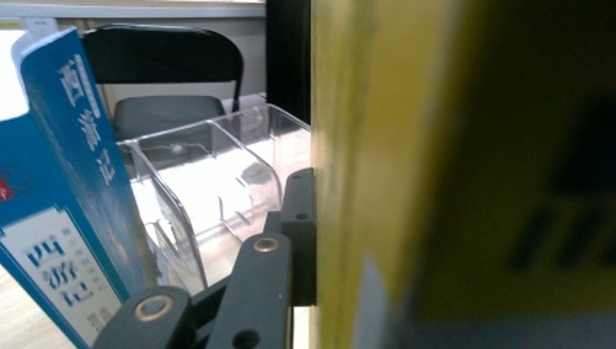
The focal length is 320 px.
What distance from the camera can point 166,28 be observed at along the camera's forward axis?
0.823m

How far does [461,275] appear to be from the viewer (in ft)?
0.140

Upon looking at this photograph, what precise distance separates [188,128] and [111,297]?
0.667 ft

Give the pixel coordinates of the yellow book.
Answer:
(465, 175)

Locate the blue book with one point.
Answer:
(69, 181)

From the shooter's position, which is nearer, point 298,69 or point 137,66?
point 137,66

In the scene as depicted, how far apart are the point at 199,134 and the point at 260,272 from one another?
0.286 m

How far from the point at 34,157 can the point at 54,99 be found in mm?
87

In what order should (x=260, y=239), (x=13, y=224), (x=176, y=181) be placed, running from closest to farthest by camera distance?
1. (x=260, y=239)
2. (x=13, y=224)
3. (x=176, y=181)

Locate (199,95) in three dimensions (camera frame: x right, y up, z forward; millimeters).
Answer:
(-486, 356, 1409)

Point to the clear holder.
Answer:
(211, 175)

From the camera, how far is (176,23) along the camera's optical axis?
1.369m

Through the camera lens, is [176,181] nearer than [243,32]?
Yes

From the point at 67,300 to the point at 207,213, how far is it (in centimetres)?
27.8

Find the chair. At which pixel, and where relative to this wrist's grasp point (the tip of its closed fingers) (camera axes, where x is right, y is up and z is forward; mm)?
(163, 80), offset (-441, 288, 821)

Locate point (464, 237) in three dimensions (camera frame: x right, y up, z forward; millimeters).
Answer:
(20, -8, 41)

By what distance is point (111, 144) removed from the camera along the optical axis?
253 millimetres

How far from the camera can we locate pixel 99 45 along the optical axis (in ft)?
2.581

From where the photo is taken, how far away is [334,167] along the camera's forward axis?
7.0cm

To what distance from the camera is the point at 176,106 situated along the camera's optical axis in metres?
1.203

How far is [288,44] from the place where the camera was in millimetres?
1471
